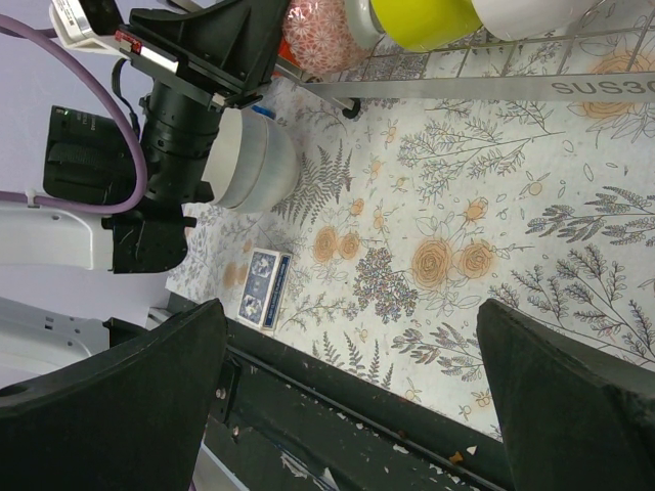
Where along the depth axis is pixel [131, 324], counting from the camera? -> That's 551 mm.
Where along the depth axis is pixel [431, 217], counting from the camera? -> That's 360 mm.
Where along the depth axis is pixel [257, 463], counting from the camera? -> That's 469 mm.
Where along the depth axis is pixel [222, 232], counting from the camera? -> That's 682 mm.
Where along the depth axis is pixel [305, 310], counting from the camera? -> That's 470 mm.
